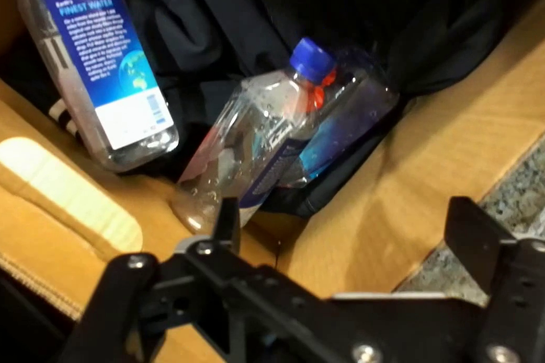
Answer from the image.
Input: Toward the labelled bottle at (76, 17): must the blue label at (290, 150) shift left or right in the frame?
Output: left
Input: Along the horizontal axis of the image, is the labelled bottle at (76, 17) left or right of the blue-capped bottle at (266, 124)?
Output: left
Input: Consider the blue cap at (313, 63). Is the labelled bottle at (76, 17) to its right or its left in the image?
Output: left
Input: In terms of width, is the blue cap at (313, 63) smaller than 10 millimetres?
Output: no
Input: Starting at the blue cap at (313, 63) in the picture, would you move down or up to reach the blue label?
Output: down
